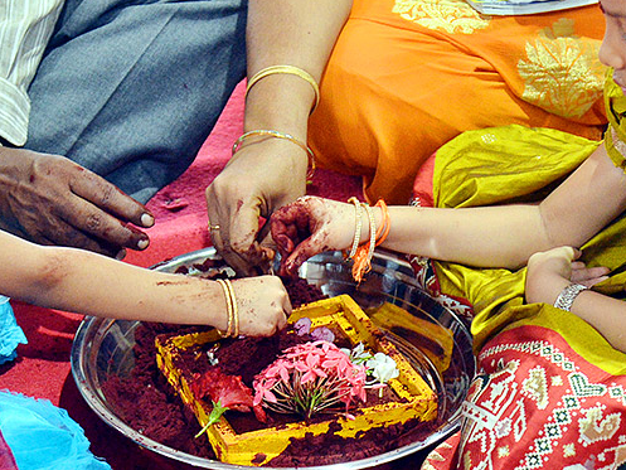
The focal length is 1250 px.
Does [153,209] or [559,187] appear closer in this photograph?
[559,187]

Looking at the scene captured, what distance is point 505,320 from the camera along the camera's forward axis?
2.09 m

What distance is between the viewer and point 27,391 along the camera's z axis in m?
2.37

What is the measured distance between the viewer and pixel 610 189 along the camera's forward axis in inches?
87.5

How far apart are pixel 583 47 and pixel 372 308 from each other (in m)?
0.73

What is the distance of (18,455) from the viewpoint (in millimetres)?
2011

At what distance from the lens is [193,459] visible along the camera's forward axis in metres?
1.96

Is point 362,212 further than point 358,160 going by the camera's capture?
No

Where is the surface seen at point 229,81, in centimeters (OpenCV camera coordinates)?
(-19, -36, 291)

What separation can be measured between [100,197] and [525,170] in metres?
0.81

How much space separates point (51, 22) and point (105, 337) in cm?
84

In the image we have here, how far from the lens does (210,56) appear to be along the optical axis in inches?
113

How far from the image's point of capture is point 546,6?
268cm

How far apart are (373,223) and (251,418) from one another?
413 millimetres

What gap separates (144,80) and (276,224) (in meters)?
0.79

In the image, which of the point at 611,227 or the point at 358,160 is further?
the point at 358,160

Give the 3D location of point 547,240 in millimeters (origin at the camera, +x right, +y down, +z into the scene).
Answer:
(429, 9, 2310)

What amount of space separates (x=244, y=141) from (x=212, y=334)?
1.33 feet

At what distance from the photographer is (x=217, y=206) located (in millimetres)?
2262

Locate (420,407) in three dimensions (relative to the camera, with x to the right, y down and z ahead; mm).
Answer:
(178, 288, 2093)

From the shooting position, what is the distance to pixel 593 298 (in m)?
2.06

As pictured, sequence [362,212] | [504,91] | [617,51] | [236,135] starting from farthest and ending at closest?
[236,135] > [504,91] > [362,212] > [617,51]

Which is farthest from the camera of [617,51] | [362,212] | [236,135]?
[236,135]
